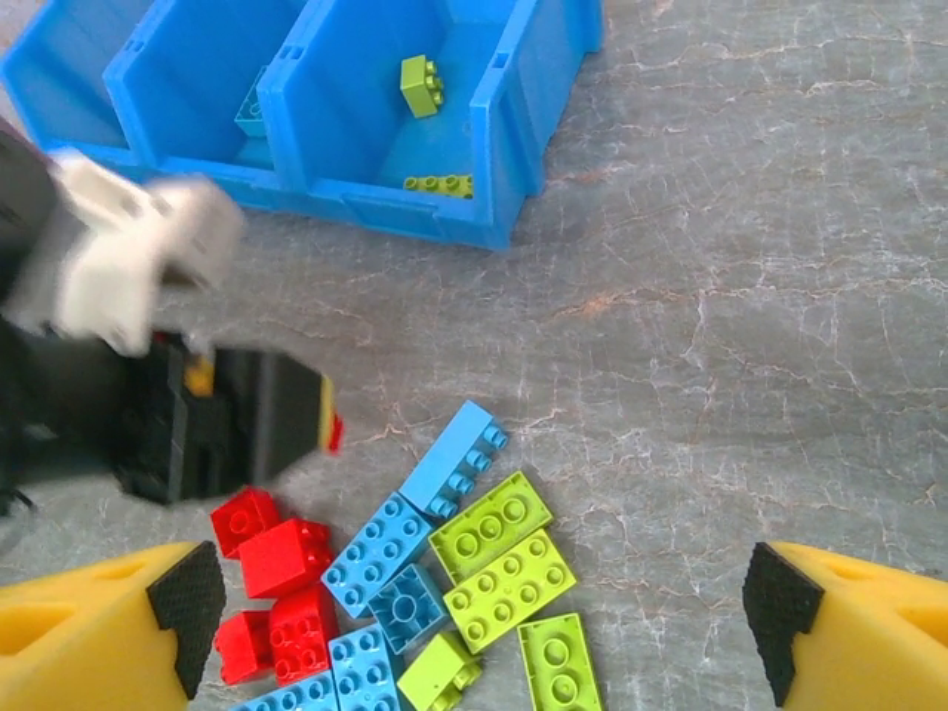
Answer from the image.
Q1. Suppose the wrist-camera picture is spun 180 degrees. Of the light blue brick located at (x=462, y=451) or the green lego located at (x=560, y=677), which ends up closer to the image's bottom?
A1. the light blue brick

Q2. Does `assert z(the green lego located at (x=560, y=677)) >= z(the small lime green cube brick located at (x=422, y=88))` pass, with z the distance along the camera's optical axis?
A2. no

